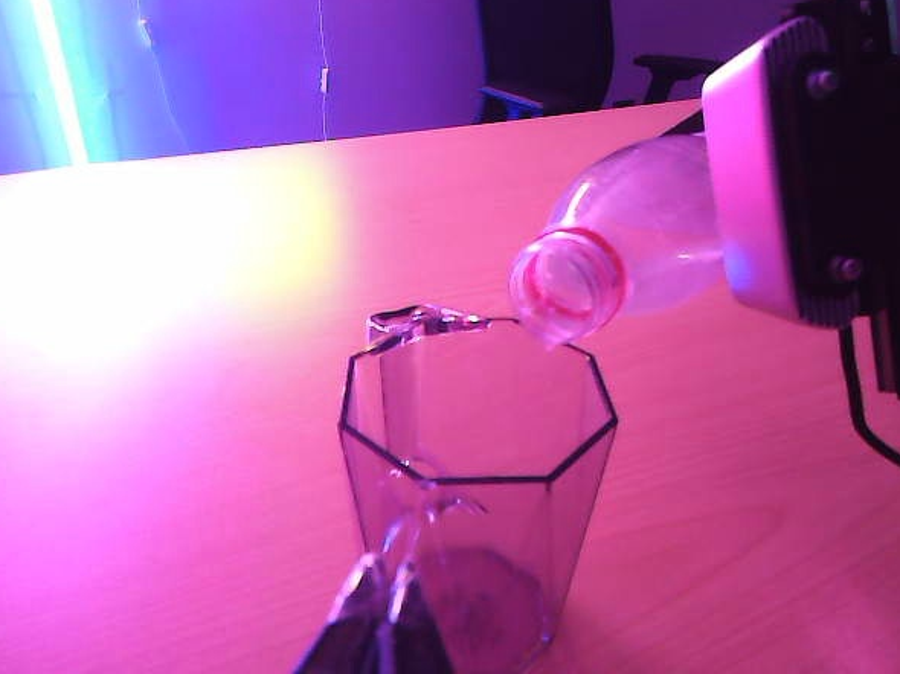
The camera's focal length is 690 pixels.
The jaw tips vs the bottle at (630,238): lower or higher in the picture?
The jaw tips are lower in the picture.
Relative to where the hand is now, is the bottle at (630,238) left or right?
Right, that's it.
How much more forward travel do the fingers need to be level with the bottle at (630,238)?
13.2 cm in the pointing direction.
